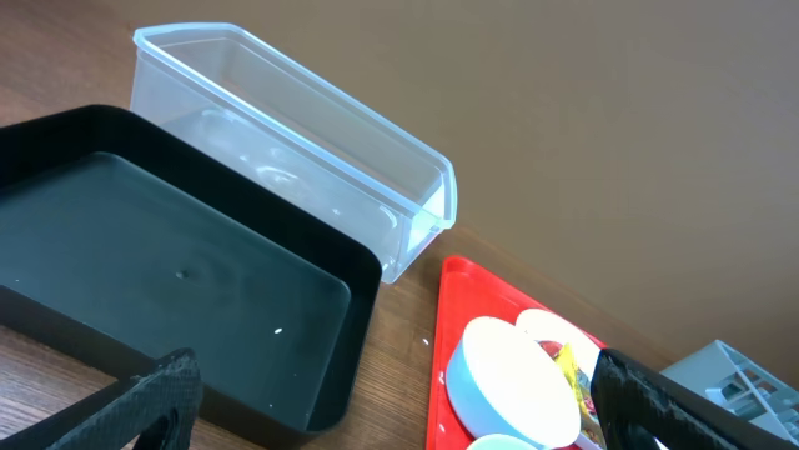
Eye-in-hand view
Is the black tray located at [149, 275] located at the right of the gripper, in this picture? True or false? Answer: false
How far must you still advance to be level with the black tray located at [149, 275]? Answer: ~6.3 inches
